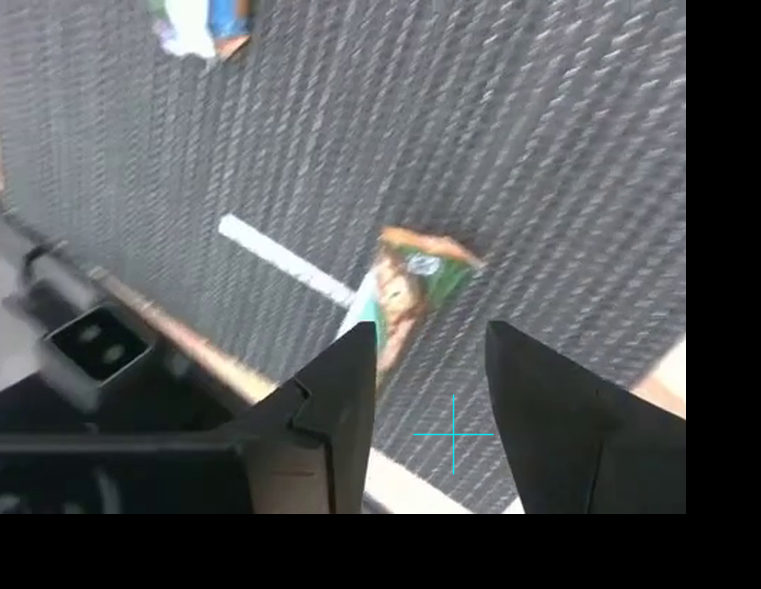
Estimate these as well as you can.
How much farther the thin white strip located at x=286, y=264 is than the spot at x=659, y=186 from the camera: 9.0cm.
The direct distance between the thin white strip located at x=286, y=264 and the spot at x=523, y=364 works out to 16.8cm.
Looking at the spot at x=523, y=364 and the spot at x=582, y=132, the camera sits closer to the spot at x=523, y=364.
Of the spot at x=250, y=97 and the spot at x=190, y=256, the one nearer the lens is the spot at x=250, y=97.
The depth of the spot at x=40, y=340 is 26.9cm.
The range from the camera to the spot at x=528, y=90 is 15.3cm.
